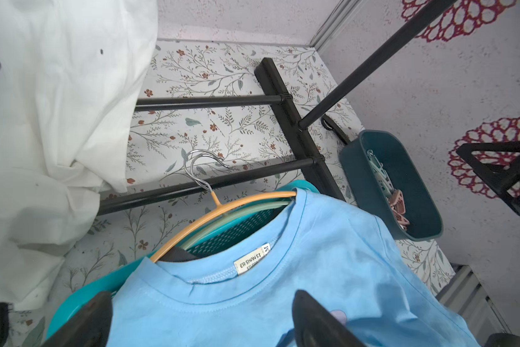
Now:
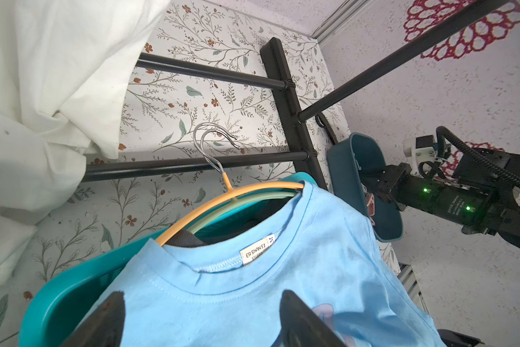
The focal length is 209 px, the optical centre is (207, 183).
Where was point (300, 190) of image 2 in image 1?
[294, 198]
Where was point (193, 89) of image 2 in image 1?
[192, 119]
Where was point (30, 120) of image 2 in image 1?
[52, 172]
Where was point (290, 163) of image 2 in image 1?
[298, 171]
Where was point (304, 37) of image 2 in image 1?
[300, 49]
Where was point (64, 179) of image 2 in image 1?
[82, 215]
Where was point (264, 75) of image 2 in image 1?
[261, 93]
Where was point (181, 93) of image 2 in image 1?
[180, 125]
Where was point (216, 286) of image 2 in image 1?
[210, 295]
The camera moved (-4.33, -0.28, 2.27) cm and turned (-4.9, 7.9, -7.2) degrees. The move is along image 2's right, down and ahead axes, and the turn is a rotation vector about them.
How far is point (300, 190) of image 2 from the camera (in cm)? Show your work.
In image 1: (294, 198)
Lens distortion: small
With the camera's turn undone = (294, 198) rotated by (4.9, -7.9, 7.2) degrees = (260, 188)
Disparity in x = 260 - 300 = -40 px
Pixels from centre = 260 - 207 = 53 px
Depth = (focal length * move right - pixels from centre * move ahead) / disparity = (209 * (-4.33) - 53 * 2.27) / (-40) = (-904.97 - 120.31) / (-40) = -1025.28 / (-40) = 25.6 cm
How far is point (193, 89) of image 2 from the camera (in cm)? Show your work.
In image 1: (192, 119)
Lens distortion: small
With the camera's turn undone = (192, 119) rotated by (4.9, -7.9, 7.2) degrees = (171, 94)
Disparity in x = 171 - 193 = -22 px
Pixels from centre = 171 - 207 = -36 px
Depth = (focal length * move right - pixels from centre * move ahead) / disparity = (209 * (-4.33) - (-36) * 2.27) / (-22) = (-904.97 - (-81.72)) / (-22) = -823.25 / (-22) = 37.4 cm
